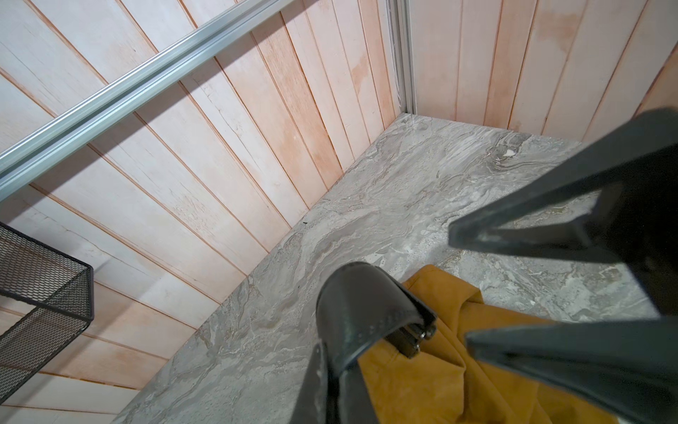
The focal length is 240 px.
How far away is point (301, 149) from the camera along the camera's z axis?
51.7cm

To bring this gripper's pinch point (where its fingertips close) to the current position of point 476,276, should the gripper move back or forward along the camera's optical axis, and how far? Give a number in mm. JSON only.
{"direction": "forward", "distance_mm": 284}

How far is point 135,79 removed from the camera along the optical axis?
0.948 feet

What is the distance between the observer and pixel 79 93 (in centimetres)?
28.1

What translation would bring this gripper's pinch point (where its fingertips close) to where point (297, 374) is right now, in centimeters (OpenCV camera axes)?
(-5.7, 18.9, 29.0)

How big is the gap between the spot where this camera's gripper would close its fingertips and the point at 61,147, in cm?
35.8

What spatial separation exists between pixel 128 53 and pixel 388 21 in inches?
20.27

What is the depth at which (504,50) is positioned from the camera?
1.546ft

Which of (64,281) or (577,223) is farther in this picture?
(64,281)

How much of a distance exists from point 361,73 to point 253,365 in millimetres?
608

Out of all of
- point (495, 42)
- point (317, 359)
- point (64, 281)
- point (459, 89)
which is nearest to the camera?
point (317, 359)

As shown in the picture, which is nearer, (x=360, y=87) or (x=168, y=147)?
(x=168, y=147)

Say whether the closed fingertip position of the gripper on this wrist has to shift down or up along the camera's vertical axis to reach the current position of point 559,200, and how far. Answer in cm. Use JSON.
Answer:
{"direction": "up", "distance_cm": 5.6}

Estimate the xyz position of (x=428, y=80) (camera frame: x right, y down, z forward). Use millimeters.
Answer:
(245, -329, 610)

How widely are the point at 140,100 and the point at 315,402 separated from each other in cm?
37.5

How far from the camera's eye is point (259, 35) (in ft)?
1.274

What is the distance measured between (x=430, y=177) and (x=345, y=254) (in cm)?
24.8

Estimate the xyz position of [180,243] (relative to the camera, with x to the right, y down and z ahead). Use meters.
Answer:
(-0.266, 0.044, 0.416)

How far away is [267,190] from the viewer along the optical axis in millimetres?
498

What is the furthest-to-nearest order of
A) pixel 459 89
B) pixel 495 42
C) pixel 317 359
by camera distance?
pixel 459 89
pixel 495 42
pixel 317 359

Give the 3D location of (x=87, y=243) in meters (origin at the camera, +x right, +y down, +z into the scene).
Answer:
(-0.339, 0.034, 0.328)

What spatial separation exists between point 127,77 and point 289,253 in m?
0.373

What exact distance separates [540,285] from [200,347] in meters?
0.601

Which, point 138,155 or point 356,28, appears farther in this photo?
point 356,28

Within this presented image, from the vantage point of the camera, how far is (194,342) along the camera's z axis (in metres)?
0.484

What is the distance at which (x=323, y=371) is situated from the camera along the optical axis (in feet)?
0.246

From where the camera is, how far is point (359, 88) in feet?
1.845
